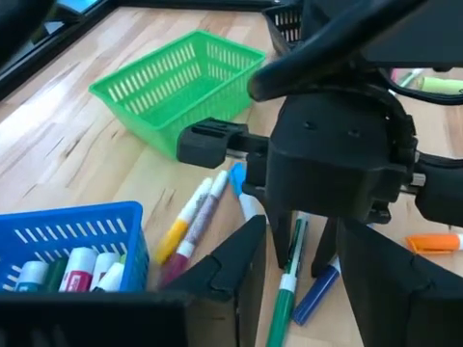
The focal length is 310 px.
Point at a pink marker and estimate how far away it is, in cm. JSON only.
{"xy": [181, 253], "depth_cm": 24.6}
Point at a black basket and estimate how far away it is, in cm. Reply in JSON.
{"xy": [283, 15], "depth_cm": 44.0}
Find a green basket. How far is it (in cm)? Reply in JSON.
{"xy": [179, 87], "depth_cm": 38.3}
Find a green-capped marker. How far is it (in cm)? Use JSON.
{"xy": [285, 304], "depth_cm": 21.5}
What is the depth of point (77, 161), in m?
0.321
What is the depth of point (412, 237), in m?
0.243
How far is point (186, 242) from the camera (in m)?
0.254
